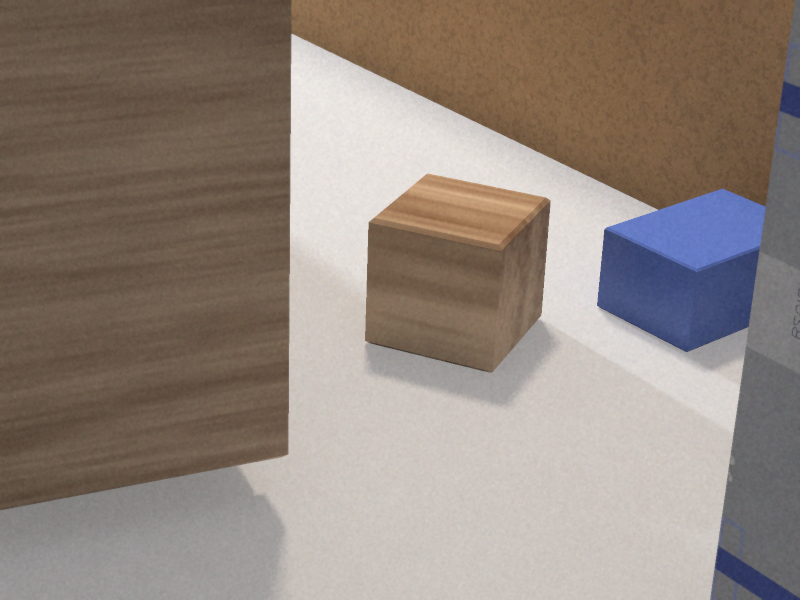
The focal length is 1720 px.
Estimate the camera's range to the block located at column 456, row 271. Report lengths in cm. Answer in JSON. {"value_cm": 36.7}
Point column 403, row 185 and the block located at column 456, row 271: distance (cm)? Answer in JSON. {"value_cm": 10.5}
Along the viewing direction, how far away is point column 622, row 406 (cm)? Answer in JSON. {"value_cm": 36.4}
